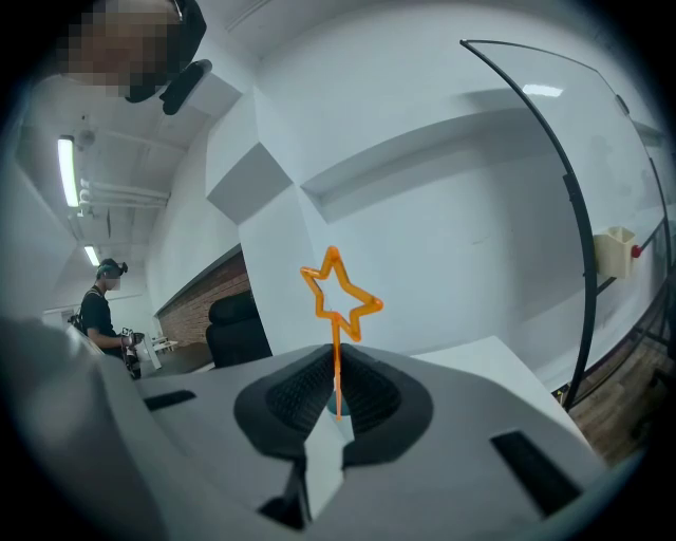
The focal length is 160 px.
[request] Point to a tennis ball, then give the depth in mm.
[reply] not in this picture
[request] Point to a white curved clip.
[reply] white curved clip not found
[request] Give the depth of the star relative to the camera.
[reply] 653mm
